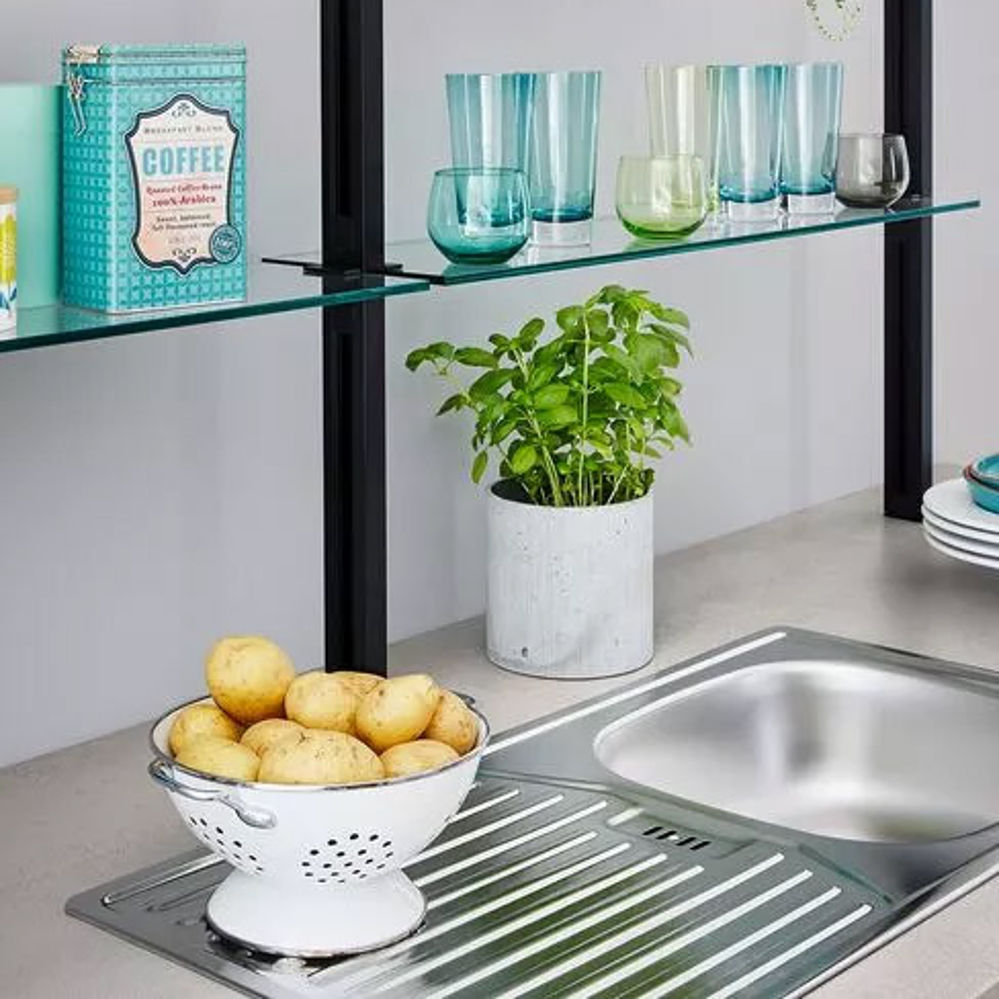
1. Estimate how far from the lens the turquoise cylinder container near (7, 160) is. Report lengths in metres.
2.179 metres.
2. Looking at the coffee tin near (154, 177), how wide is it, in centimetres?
13.2 centimetres.
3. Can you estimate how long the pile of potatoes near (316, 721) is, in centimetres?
19.8 centimetres.
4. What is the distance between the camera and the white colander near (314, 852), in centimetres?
194.5 centimetres.
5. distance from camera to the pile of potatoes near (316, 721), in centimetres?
201.7 centimetres.
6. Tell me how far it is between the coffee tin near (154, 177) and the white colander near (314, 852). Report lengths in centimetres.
50.3 centimetres.
